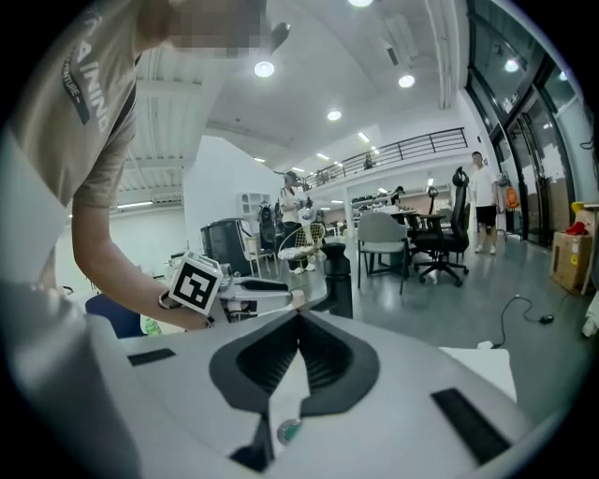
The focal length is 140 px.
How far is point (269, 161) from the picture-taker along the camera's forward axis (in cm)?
791.6

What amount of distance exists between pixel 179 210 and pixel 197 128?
4.137 metres

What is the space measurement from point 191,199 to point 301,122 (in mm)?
5658

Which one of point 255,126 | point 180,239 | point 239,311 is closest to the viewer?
point 239,311

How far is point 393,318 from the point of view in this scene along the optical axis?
875 millimetres

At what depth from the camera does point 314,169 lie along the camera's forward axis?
27.065 ft

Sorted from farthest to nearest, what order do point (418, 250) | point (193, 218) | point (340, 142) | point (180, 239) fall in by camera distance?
1. point (340, 142)
2. point (180, 239)
3. point (193, 218)
4. point (418, 250)

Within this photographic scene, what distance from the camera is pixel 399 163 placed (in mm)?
4205

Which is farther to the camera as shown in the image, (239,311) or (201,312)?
(239,311)

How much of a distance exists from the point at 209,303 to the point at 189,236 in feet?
9.400

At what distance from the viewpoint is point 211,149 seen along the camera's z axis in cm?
294.6

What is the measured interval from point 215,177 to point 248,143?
15.121 feet

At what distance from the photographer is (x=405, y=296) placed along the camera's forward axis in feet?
3.601

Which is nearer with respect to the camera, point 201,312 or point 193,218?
point 201,312

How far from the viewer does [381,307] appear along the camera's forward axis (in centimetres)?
104.8

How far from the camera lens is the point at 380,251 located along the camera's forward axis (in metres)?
1.223

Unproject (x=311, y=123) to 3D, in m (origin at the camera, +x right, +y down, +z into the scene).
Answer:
(0.432, -5.183, 5.202)

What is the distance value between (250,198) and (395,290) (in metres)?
3.882

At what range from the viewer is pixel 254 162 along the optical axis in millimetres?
3940

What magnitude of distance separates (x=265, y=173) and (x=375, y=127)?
18.171 feet

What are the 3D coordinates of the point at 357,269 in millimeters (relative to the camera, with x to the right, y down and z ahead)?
(848, 455, 2053)

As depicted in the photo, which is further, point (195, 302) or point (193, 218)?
point (193, 218)

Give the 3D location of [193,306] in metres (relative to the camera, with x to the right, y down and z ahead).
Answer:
(-0.147, 0.090, 0.155)
